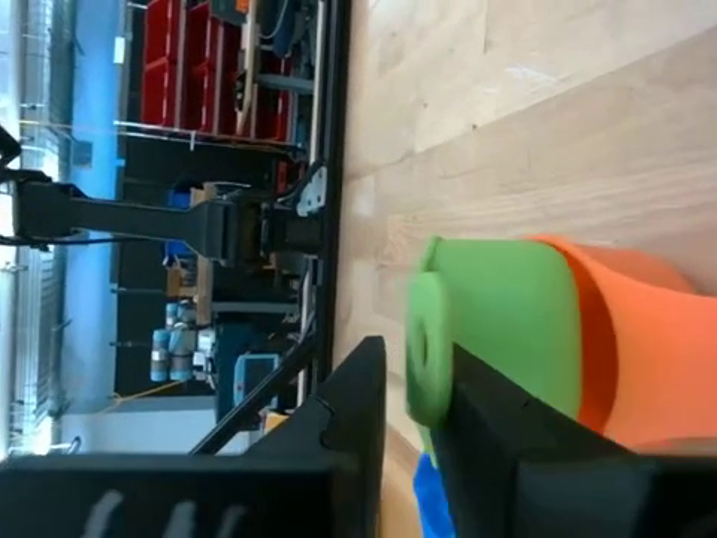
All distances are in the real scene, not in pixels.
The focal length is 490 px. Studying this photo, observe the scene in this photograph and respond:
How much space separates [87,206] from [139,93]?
382.5 cm

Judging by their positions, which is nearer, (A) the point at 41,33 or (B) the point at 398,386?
(B) the point at 398,386

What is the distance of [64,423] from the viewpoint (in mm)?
4355

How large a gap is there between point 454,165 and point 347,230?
0.800 ft

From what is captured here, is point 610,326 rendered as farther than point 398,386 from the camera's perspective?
No

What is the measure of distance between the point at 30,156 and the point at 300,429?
483.9cm

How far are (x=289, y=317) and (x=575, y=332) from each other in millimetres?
2622

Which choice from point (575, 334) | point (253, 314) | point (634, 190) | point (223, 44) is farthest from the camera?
point (223, 44)

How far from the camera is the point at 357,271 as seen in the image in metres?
0.526

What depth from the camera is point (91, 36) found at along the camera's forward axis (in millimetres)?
4090

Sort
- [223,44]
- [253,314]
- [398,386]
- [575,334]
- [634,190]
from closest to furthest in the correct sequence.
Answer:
1. [575,334]
2. [634,190]
3. [398,386]
4. [253,314]
5. [223,44]

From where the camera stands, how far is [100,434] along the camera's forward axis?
4.425 meters

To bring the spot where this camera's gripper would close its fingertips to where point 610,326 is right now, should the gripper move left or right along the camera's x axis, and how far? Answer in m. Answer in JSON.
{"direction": "right", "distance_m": 0.061}

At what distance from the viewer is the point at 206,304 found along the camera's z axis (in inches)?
99.35

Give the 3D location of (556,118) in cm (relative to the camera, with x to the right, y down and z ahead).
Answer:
(9.9, -7.5, 24.3)

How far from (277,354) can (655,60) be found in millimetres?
2516

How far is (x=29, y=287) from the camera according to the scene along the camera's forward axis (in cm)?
414.1

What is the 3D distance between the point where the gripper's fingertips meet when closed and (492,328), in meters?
0.033

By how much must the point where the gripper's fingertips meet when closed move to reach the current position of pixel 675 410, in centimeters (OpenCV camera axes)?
(6.8, 1.5, 0.8)

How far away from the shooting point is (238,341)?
251.8 cm

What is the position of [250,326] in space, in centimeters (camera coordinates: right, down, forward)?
(-57.7, 30.7, 257.8)

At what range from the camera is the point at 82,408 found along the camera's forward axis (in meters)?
4.393

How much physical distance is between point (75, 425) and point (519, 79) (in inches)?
202.11

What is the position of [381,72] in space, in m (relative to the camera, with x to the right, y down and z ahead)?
(0.023, -0.193, 0.477)

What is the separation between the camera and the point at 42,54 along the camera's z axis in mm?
3883

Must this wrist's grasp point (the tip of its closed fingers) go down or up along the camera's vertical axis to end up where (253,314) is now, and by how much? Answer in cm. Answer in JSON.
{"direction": "down", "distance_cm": 22.9}

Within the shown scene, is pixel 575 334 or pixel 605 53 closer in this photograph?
pixel 575 334
